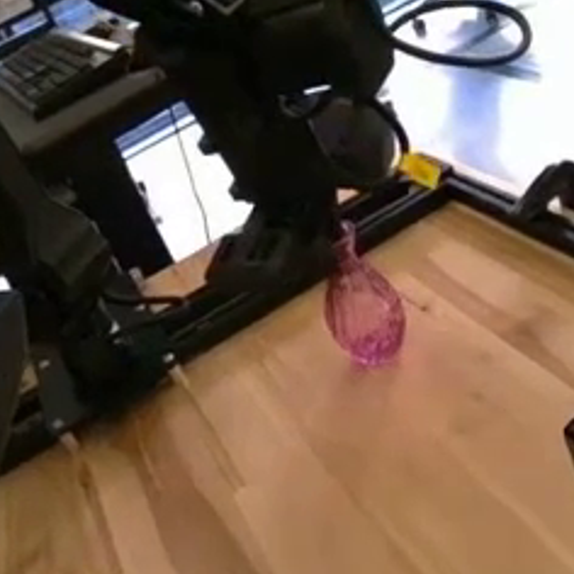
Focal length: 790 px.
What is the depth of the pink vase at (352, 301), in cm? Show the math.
True span ≈ 5.2 cm
Edges: (327, 319), (386, 280)
Span in the image = sqrt((386 - 327)^2 + (319 - 280)^2) = 71 px
Distance = focal length * true span / span in the image = 790 * 5.2 / 71 = 57.9 cm
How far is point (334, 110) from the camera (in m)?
0.481
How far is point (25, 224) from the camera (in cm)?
62.0
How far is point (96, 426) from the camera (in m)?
0.683
